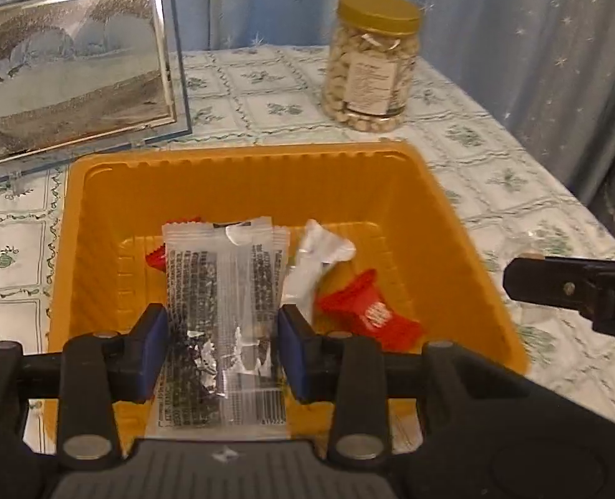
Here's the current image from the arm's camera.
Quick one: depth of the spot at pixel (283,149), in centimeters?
34.2 centimeters.
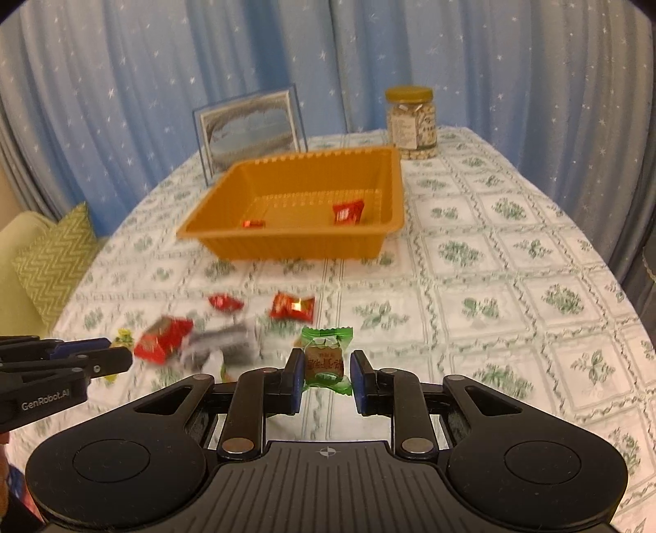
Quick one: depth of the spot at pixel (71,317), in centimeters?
36.3 centimeters.
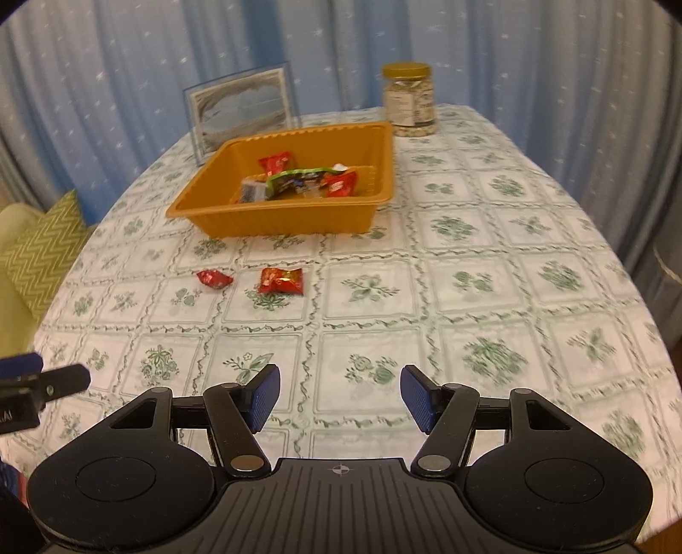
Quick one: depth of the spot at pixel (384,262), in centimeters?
32.0 centimeters.
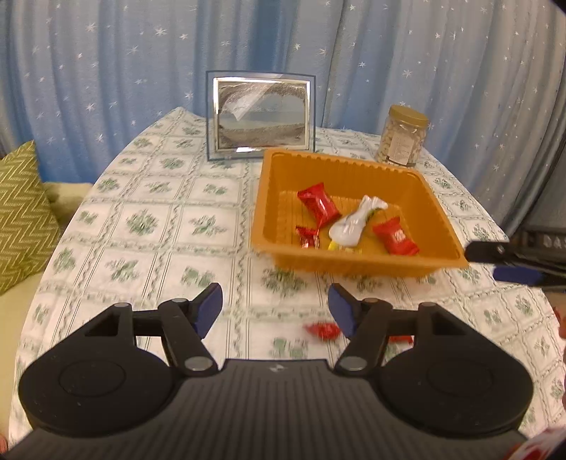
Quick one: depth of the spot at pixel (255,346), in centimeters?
23.8 centimeters.
